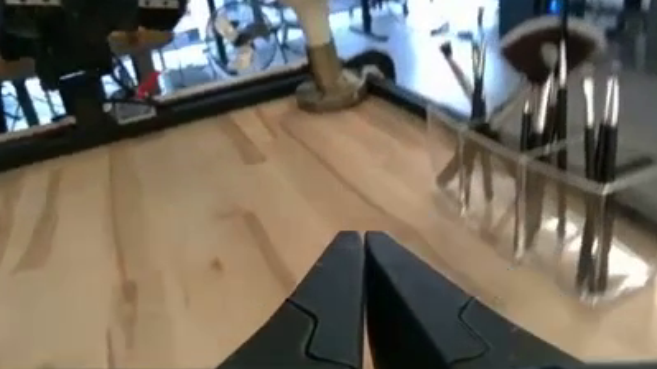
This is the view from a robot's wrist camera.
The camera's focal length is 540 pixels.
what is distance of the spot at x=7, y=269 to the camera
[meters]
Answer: It's 0.453m away.
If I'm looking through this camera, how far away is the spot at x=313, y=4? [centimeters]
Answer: 64.2cm from the camera.
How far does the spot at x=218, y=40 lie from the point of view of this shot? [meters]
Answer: 3.891m from the camera.
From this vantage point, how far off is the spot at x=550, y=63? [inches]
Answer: Roughly 14.9in from the viewpoint.
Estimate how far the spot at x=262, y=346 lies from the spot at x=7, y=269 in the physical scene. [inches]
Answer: Looks like 18.7in.
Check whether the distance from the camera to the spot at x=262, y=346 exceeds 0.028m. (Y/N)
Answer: Y.
